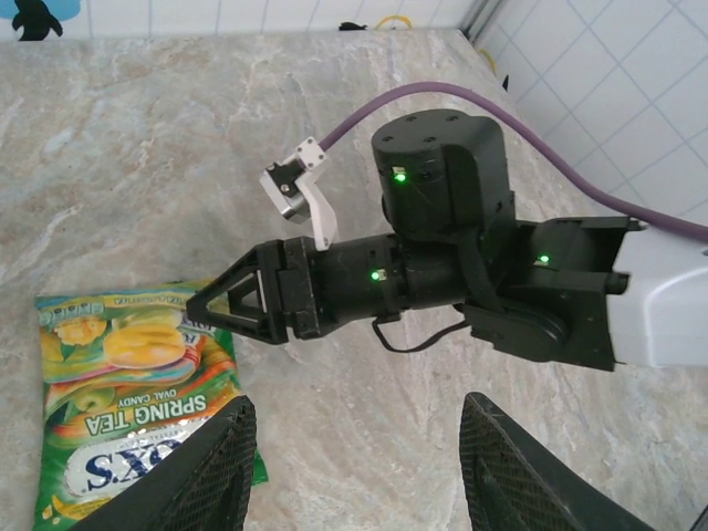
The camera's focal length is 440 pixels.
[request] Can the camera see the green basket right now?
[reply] No.
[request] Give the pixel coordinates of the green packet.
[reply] <122, 409>
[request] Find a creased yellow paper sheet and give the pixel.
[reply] I'd need a view that shows the creased yellow paper sheet, and this one doesn't.
